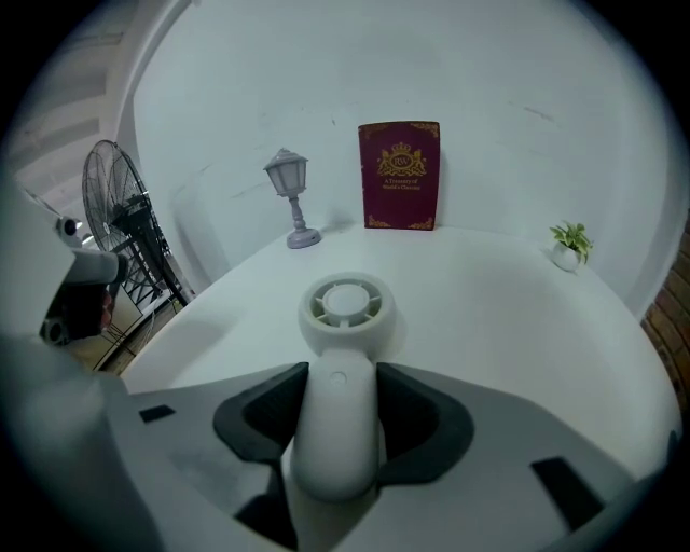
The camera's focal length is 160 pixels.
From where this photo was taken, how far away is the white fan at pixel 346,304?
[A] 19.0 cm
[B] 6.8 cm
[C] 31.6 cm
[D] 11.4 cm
D
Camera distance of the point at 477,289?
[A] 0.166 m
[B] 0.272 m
A
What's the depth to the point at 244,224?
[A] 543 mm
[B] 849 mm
A
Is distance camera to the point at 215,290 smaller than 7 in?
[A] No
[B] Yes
A
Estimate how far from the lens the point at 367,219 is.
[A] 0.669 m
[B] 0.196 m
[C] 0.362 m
C
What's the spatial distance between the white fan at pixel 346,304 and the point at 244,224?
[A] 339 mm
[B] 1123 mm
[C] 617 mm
C
